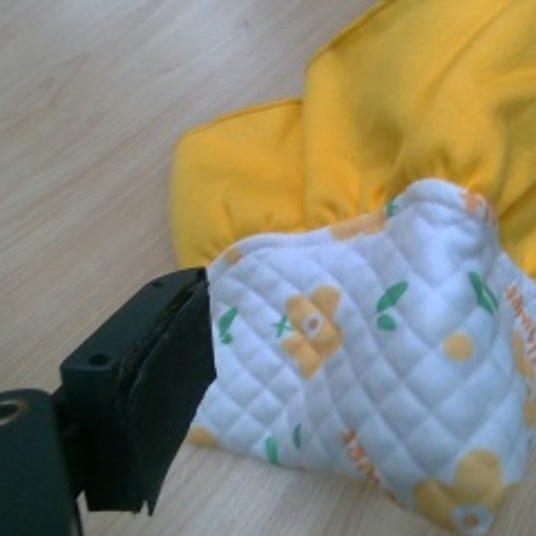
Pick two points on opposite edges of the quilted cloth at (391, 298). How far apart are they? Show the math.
Physical size ≈ 8.4 cm
Edge pixels: (332, 469), (433, 180)
Size in pixels = √((433 - 332)² + (469 - 180)²) = 306 px
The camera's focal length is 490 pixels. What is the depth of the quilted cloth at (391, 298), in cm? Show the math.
Depth = focal length × physical size / size in pixels = 490 × 8.4 / 306 = 13.5 cm
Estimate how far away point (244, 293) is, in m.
0.173
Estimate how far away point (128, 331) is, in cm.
7.3
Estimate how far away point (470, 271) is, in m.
0.122
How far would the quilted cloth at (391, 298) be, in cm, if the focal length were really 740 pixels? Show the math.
Depth = focal length × physical size / size in pixels = 740 × 8.4 / 306 = 20.3 cm
